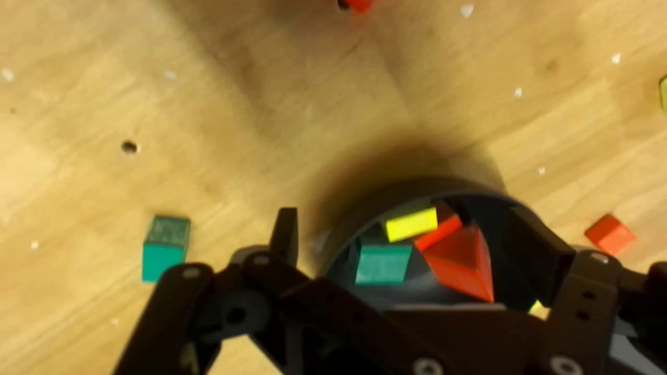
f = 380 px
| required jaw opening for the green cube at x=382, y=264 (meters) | 0.04 |
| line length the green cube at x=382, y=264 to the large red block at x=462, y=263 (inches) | 2 |
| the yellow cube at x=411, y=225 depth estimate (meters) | 0.27 |
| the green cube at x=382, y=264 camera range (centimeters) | 29 |
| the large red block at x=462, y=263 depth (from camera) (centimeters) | 27 |
